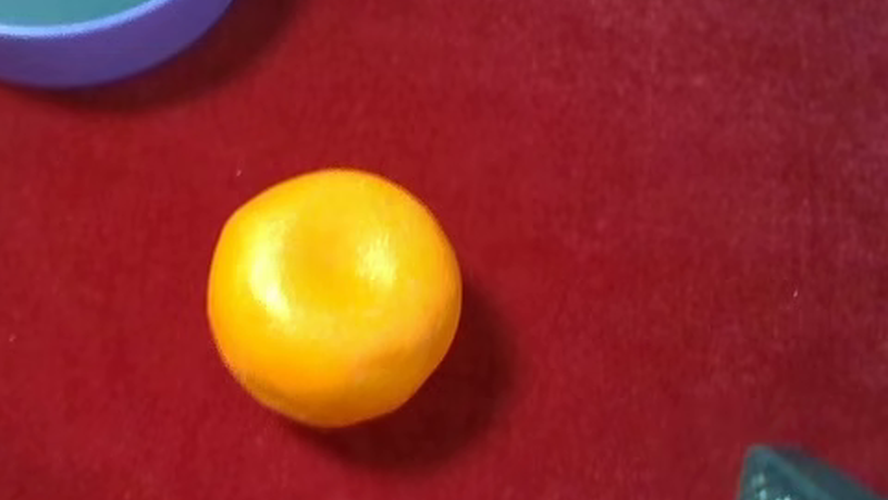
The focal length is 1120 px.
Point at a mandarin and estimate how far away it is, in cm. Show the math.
Pixel: (337, 295)
Edges: (213, 338), (455, 258)
Apparent span = sqrt((455 - 213)^2 + (338 - 258)^2) = 255 px
Actual span: about 7.3 cm
Depth = focal length * actual span / apparent span = 1120 * 7.3 / 255 = 32.1 cm
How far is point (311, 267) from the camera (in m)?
0.308
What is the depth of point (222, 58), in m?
0.402
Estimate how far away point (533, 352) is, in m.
0.358
